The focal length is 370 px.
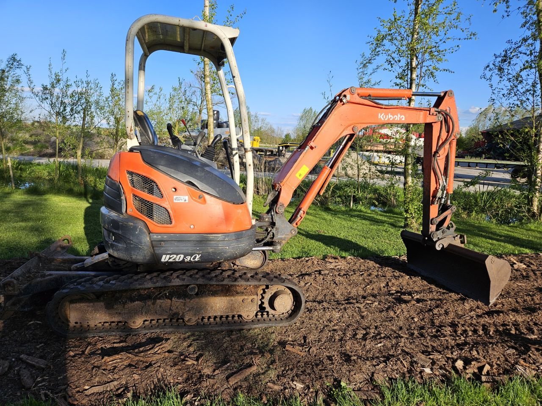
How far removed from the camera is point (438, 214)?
537 cm

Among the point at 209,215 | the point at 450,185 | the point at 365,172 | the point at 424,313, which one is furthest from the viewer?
the point at 365,172

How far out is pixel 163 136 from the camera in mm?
15406

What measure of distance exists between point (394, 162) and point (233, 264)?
694 centimetres

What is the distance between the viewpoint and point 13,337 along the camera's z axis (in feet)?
11.6

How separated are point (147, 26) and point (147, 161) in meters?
1.42

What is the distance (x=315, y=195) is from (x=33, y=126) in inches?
528

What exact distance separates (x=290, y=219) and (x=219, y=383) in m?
2.62

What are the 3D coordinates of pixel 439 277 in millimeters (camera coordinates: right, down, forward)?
(2423, 1076, 5312)

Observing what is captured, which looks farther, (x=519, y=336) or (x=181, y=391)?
(x=519, y=336)

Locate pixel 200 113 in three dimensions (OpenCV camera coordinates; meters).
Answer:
(-2.74, -3.49, 14.37)

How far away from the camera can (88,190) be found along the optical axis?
1244 centimetres

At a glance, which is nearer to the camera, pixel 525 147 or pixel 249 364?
pixel 249 364

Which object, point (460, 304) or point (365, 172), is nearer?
point (460, 304)

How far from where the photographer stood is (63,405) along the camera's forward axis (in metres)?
2.60

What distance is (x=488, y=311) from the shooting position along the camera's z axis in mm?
4371

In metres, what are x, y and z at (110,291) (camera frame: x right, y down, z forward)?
(-1.53, 0.85, 3.52)

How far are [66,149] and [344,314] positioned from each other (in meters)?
12.8

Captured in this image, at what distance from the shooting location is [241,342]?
138 inches

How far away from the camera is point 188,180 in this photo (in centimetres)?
345

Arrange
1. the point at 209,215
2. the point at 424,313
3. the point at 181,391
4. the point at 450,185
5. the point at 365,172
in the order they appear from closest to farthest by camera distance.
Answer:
the point at 181,391, the point at 209,215, the point at 424,313, the point at 450,185, the point at 365,172

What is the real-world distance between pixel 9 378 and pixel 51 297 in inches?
55.3

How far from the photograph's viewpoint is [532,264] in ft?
20.0
